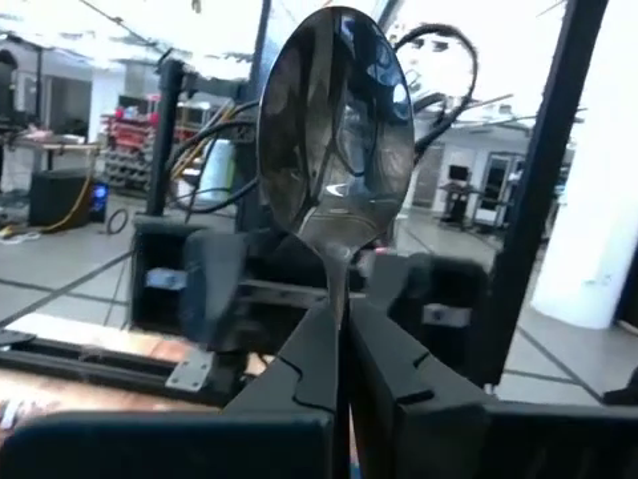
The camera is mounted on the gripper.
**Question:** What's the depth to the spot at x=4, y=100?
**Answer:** Somewhere near 408.6 cm.

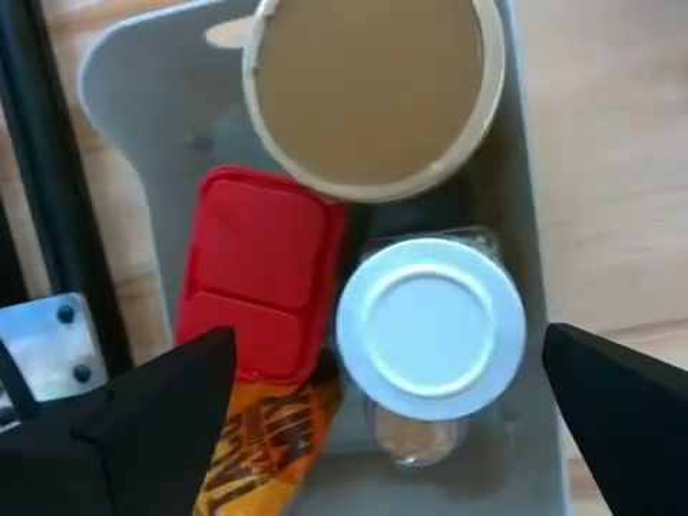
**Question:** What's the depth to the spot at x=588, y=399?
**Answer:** Somewhere near 8.9 cm.

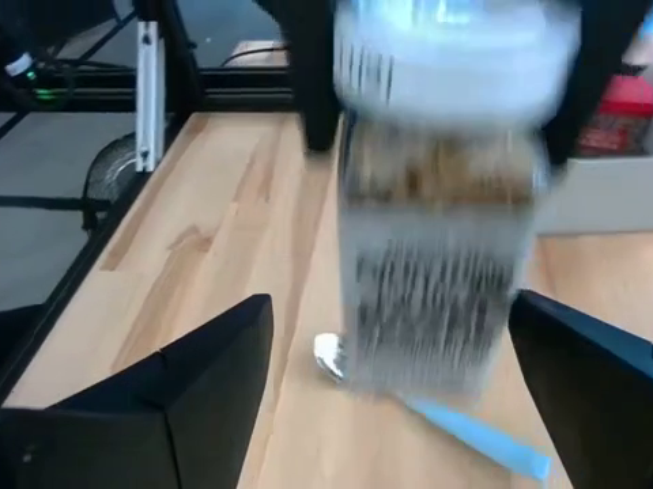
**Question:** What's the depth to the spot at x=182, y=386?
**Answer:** Somewhere near 6.6 cm.

